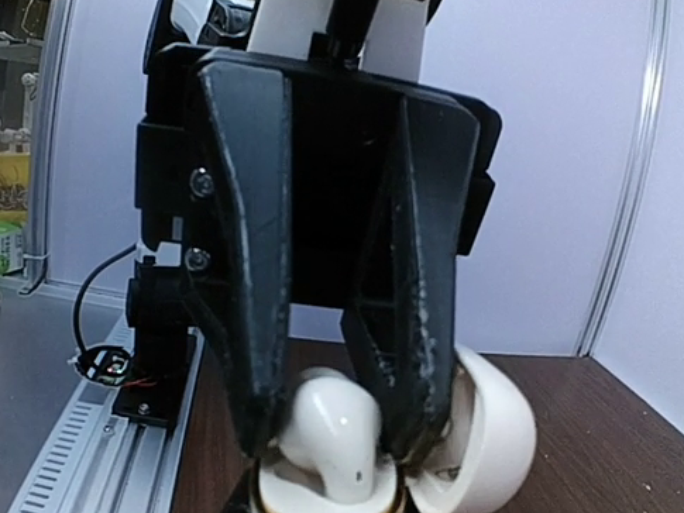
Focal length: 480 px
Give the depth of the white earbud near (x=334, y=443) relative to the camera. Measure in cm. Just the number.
6.4
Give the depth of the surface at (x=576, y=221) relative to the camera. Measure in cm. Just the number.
80.4
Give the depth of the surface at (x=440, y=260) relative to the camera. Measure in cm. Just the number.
8.0
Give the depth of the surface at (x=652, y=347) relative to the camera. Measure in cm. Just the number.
71.5
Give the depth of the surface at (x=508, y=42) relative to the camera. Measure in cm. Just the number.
69.0
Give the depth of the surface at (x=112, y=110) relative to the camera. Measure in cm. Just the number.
62.2
